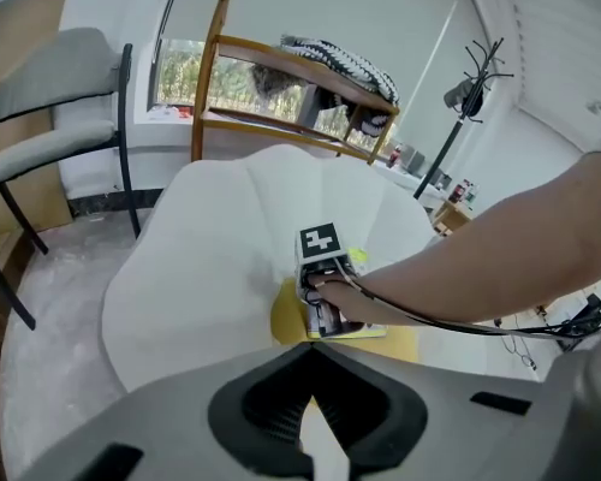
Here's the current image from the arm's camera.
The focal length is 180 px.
0.5 m: is point (191,294) farther than that from the camera? Return JSON.
=> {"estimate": false}
Camera distance of point (423,328)? Use meters. Return JSON.
=> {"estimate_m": 0.417}
Need depth of point (447,136) from the camera. Use meters. Return JSON.
=> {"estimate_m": 1.696}
